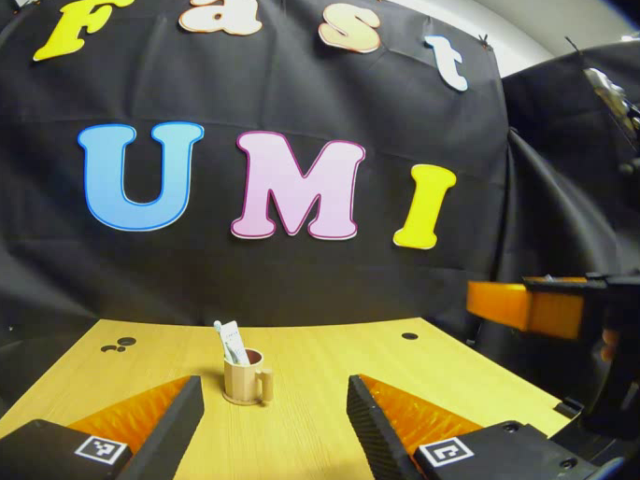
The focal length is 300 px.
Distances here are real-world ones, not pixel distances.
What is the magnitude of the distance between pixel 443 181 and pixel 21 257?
1.31m

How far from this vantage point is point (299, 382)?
1.907ft

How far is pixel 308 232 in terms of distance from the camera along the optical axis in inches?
32.37

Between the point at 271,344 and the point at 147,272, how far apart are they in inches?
15.93

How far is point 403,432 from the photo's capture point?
0.302 ft

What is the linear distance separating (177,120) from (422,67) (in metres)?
0.81

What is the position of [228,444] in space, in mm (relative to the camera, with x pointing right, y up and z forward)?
(-132, -372, 355)

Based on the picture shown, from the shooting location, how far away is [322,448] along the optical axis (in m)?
0.37

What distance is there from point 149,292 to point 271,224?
0.40m

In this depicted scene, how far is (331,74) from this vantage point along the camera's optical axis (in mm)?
748

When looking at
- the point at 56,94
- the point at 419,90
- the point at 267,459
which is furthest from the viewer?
the point at 419,90

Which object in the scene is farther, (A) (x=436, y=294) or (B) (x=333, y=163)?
(A) (x=436, y=294)

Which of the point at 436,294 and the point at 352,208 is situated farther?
the point at 436,294

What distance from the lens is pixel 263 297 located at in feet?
2.73

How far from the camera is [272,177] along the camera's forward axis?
2.481 feet

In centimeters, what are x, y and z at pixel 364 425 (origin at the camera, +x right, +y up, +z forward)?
(2.4, -9.6, 11.2)

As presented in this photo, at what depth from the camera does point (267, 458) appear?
13.25 inches

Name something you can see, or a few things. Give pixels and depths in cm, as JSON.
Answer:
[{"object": "wooden desktop", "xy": [289, 457], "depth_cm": 34.7}, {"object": "tan cup", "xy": [247, 380], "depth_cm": 47.9}, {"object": "white toothpaste tube", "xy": [234, 343], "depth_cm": 47.9}]
